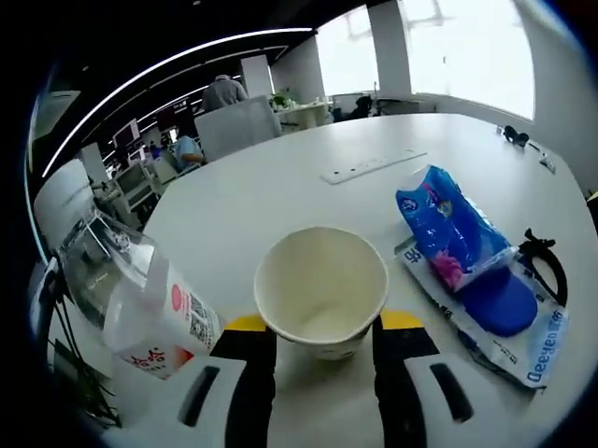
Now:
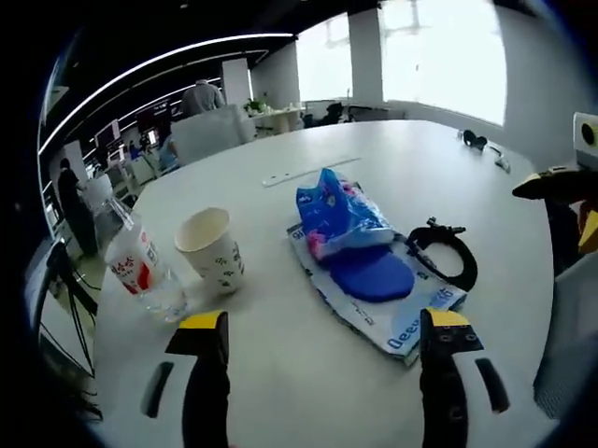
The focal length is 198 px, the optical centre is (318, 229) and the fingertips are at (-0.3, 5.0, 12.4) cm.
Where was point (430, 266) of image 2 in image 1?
[548, 288]
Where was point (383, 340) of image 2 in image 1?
[524, 375]
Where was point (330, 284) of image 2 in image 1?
[469, 321]
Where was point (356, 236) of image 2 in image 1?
[499, 261]
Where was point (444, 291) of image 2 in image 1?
[556, 313]
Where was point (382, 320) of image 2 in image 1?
[519, 354]
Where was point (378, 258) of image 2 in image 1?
[506, 282]
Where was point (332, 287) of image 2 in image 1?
[472, 326]
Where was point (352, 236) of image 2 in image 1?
[497, 262]
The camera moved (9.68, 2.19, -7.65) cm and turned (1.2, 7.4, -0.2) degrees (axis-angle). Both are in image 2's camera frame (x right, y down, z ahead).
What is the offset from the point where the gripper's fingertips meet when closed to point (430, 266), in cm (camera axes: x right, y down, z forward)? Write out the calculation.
In image 1: (548, 288)
Lens distortion: too large to triangulate
Estimated depth ~ 18.6 cm
Right of the camera ~ 12.1 cm
Down from the camera ~ 4.0 cm
From the fingertips = (right, down, depth) - fingertips = (12.1, 4.0, 18.6) - (-0.3, 5.0, 12.4) = (12.4, -1.0, 6.2) cm
Is that point where the fingertips would close? no
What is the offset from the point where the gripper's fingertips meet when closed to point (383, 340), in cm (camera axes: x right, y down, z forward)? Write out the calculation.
In image 1: (524, 375)
Lens distortion: too large to triangulate
Estimated depth ~ 14.3 cm
Right of the camera ~ 5.5 cm
Down from the camera ~ 9.4 cm
From the fingertips = (right, down, depth) - fingertips = (5.5, 9.4, 14.3) - (-0.3, 5.0, 12.4) = (5.8, 4.4, 1.9) cm
Is that point where the fingertips would close? no
